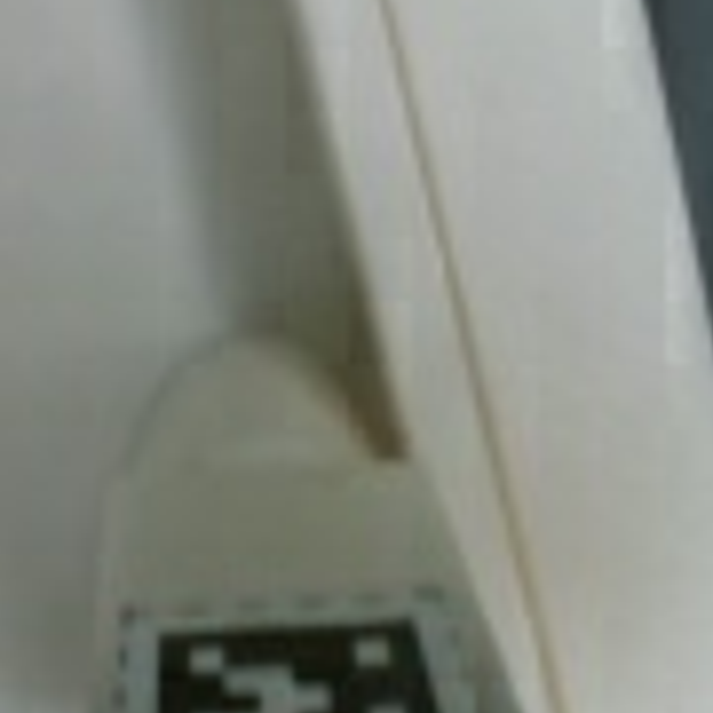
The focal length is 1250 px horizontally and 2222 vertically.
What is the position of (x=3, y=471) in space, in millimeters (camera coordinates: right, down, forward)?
(-41, 7, 144)

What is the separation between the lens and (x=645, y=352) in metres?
0.121

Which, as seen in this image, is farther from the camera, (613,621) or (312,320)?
(312,320)

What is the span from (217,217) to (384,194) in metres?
0.033

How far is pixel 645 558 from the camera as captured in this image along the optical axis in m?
0.124

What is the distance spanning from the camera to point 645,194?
11.9 centimetres

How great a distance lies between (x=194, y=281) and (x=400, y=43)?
0.038 metres

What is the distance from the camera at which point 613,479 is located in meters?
0.122

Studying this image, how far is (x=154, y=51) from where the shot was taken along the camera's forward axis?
0.459 ft

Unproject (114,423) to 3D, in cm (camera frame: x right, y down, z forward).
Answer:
(-2.8, 0.4, 14.5)

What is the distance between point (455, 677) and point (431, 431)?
3.7cm

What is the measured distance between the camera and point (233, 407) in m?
0.137

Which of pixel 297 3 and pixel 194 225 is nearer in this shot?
pixel 297 3

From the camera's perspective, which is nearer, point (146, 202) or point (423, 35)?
point (423, 35)

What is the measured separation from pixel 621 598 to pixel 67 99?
67 mm

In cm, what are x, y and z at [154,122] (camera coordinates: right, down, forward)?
(-2.3, -1.5, 14.1)

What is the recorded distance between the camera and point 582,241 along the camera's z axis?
0.119m

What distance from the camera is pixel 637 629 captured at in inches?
4.91

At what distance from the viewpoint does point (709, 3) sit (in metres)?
0.149

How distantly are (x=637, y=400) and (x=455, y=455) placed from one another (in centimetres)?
1.7

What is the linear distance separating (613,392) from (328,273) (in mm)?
37
